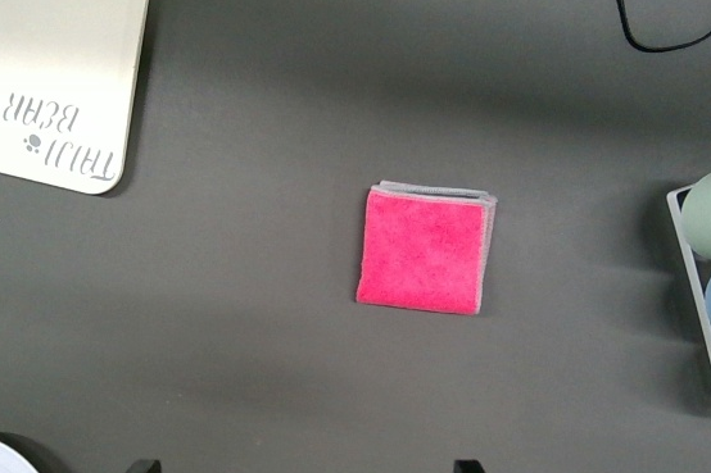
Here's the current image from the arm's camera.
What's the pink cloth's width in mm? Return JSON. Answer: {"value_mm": 118}
